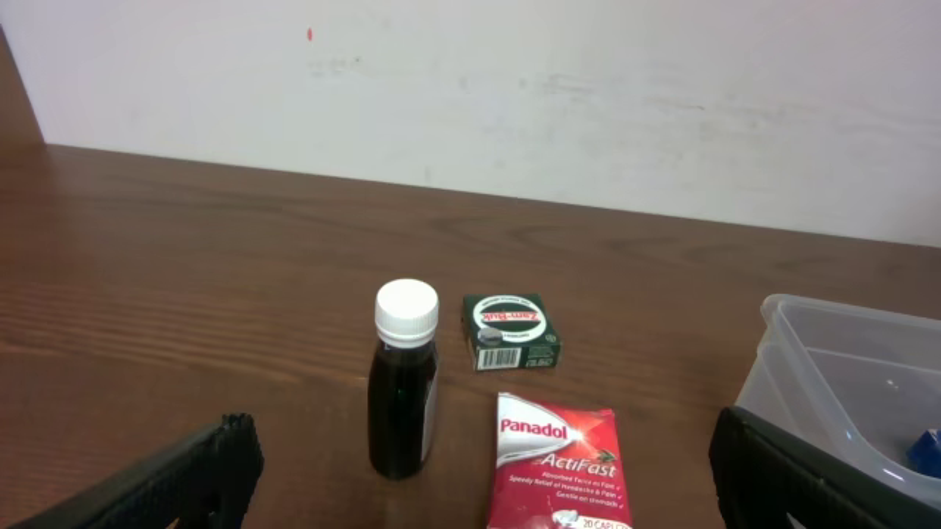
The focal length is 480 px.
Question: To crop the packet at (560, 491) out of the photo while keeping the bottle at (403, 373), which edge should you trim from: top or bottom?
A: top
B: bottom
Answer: B: bottom

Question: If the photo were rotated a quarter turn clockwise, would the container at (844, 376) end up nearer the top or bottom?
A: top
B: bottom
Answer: B: bottom

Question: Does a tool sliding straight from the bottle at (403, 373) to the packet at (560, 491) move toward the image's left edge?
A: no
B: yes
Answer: A: no

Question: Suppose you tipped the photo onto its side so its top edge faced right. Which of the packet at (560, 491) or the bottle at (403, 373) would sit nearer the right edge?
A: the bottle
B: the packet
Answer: A: the bottle

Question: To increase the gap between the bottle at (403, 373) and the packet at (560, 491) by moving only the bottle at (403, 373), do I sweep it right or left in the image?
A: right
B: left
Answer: B: left

